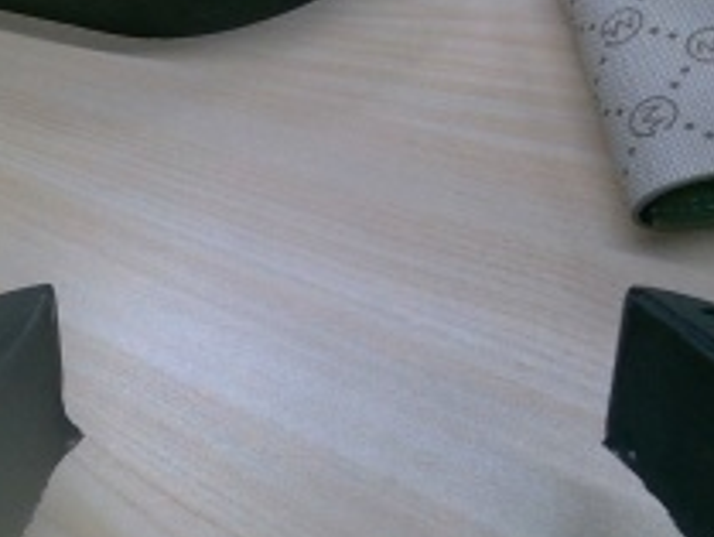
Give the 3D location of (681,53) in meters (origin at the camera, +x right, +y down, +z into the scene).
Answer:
(0.063, -0.042, 0.154)

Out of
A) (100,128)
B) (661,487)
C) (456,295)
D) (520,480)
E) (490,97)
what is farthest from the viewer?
(100,128)

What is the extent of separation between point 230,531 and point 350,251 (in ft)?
0.215

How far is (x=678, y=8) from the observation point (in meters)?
0.159

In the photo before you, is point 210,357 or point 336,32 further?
point 336,32

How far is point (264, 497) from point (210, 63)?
12.4 cm

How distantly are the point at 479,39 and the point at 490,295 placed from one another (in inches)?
2.89

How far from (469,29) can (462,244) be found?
6.5 centimetres

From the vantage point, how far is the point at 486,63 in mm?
190

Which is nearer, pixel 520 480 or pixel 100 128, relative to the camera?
pixel 520 480

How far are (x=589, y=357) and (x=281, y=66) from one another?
0.365 feet

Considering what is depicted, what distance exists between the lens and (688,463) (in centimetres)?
8.9

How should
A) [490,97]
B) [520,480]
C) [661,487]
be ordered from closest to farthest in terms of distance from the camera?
[661,487]
[520,480]
[490,97]

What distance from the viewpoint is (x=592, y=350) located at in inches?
5.84

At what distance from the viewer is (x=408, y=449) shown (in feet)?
0.474

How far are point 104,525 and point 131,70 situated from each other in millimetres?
131

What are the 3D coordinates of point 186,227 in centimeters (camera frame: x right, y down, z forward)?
(-4.3, -1.0, 18.1)

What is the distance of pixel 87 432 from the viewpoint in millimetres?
157

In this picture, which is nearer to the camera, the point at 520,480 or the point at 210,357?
the point at 520,480

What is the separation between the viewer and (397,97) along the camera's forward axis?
0.189m

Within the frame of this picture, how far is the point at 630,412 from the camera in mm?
100

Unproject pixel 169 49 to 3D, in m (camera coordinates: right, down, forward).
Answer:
(-0.056, -0.065, 0.215)

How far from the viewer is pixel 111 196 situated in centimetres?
19.0
